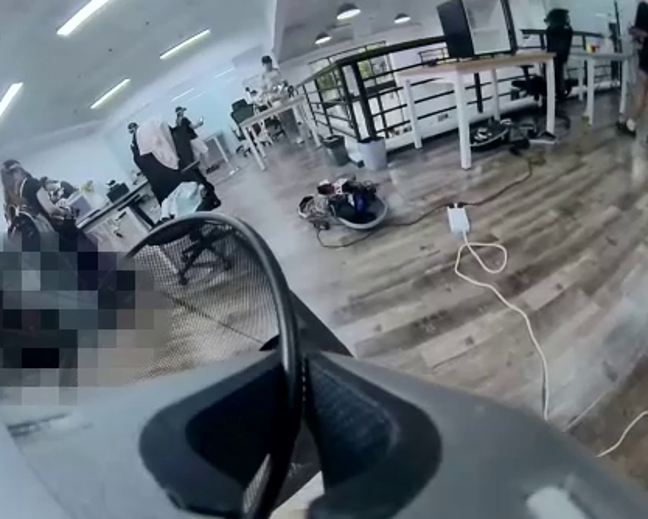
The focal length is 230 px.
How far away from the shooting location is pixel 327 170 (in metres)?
2.443

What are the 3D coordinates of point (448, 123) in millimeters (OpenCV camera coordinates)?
(1392, -1441, 2168)

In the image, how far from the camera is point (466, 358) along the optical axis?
29.64 inches

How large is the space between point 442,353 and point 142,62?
6.953 m

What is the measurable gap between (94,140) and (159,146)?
5525 millimetres

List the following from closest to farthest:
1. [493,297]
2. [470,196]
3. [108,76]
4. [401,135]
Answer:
[493,297]
[470,196]
[401,135]
[108,76]

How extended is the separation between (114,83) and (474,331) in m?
7.320

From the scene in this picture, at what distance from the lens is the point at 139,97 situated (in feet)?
12.259

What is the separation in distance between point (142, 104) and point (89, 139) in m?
1.741

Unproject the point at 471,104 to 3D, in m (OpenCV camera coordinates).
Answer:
(1.790, -1.757, 2.192)

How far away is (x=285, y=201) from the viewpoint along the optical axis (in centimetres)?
218.1

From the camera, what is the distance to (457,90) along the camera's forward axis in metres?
1.242

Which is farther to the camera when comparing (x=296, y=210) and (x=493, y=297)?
(x=296, y=210)

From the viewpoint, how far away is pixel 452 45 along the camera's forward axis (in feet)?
4.405

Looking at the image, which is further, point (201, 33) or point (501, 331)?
point (201, 33)

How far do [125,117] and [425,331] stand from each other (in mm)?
7048

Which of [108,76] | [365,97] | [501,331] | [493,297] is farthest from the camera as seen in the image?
[108,76]

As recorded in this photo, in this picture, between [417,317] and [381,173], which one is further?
[381,173]

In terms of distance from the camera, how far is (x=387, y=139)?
89.07 inches

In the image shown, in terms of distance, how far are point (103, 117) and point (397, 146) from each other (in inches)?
263.61

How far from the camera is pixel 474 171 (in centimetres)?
155.6

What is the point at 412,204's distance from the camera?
1.501 m

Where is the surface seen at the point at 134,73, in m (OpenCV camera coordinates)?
(-4.293, -4.208, 3.335)
